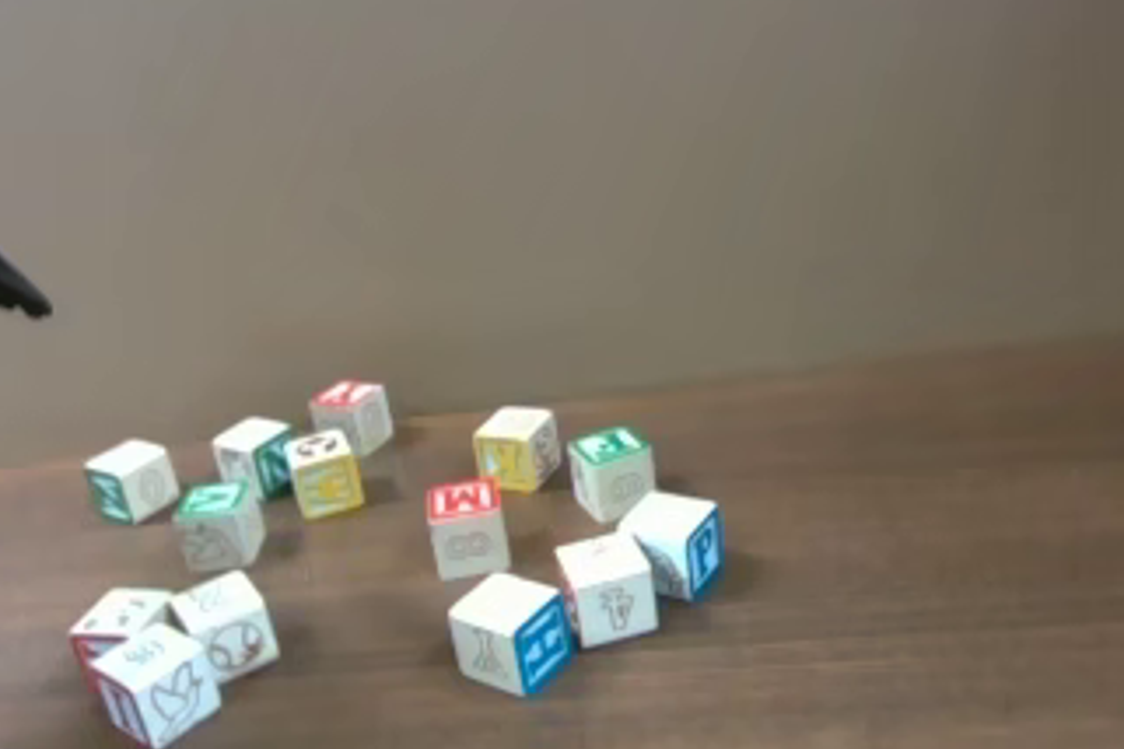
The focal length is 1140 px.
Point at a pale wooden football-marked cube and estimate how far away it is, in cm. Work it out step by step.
Position in the image: (152, 673)
Edge pixels: (108, 715), (209, 659)
Apparent span = √((209 − 108)² + (715 − 659)²) = 115 px
Physical span ≈ 4.0 cm
Distance from the camera = focal length × physical span ÷ apparent span = 1140 × 4.0 ÷ 115 = 39.7 cm
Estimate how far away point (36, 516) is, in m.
0.599
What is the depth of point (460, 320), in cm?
62.5
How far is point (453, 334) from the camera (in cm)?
63.0
